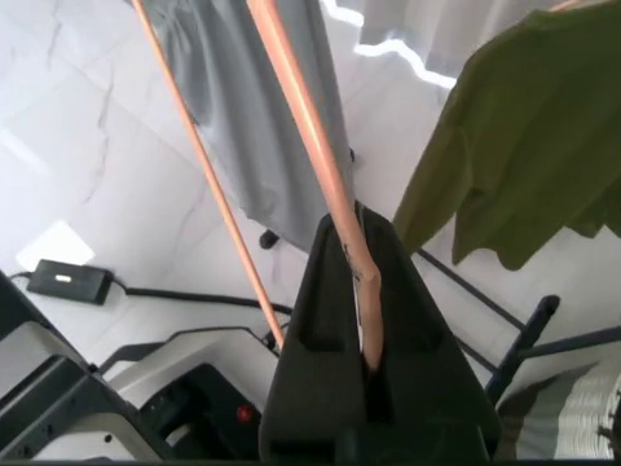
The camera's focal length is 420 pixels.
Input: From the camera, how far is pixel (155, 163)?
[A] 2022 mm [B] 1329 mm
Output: B
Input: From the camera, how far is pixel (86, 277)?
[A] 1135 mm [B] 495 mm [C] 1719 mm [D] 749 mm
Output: A
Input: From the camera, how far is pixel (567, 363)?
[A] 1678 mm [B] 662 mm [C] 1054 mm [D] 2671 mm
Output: C
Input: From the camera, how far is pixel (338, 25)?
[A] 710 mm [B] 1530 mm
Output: B
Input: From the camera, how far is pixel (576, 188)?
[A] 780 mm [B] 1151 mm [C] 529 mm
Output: C
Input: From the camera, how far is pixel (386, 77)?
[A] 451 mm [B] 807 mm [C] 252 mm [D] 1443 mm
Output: D
